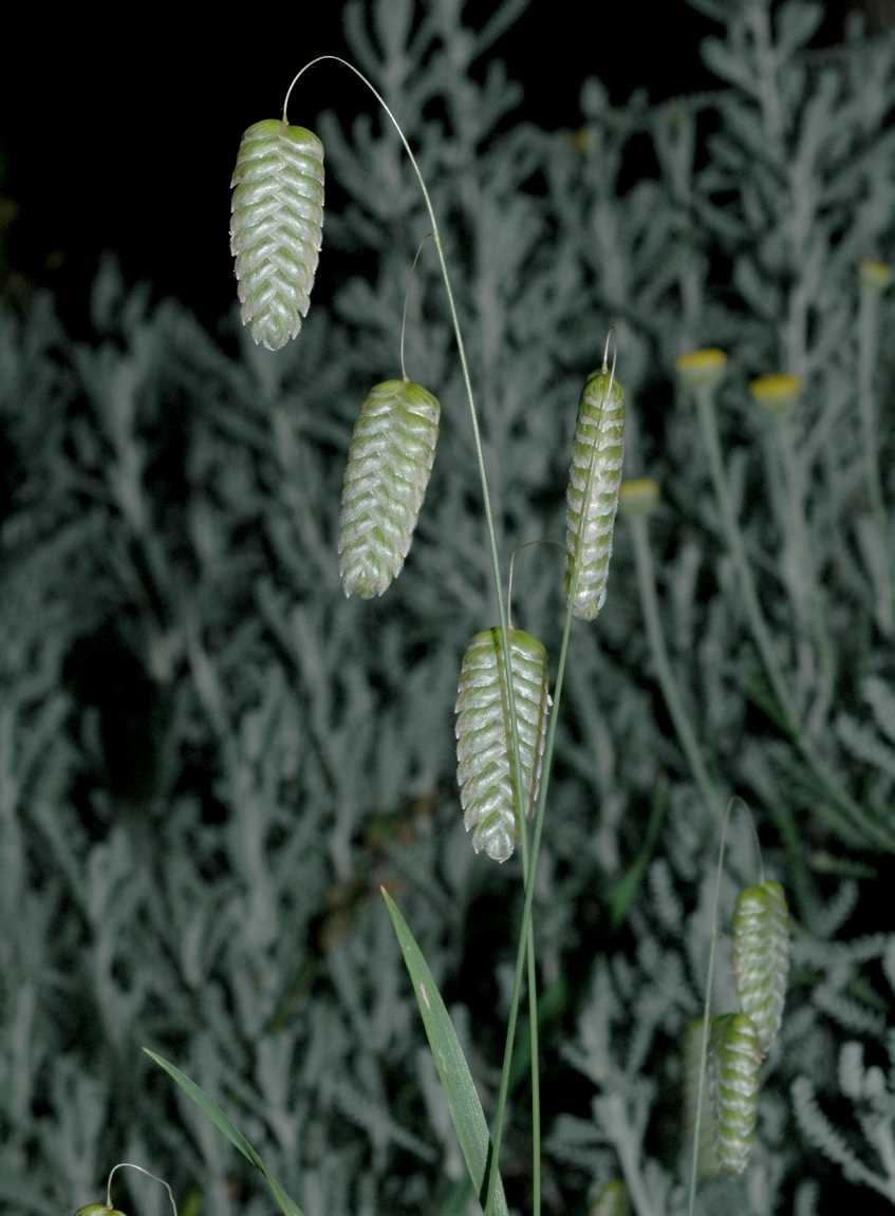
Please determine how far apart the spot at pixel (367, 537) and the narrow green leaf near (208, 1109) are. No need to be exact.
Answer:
Just about 5 centimetres.
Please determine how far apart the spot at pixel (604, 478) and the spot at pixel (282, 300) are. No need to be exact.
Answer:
Just about 3 centimetres.
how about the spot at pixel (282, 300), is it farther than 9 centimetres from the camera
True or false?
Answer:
true
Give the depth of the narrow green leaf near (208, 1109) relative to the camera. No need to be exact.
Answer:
About 18 centimetres.
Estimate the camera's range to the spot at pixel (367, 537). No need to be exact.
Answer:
Estimated at 18 centimetres.
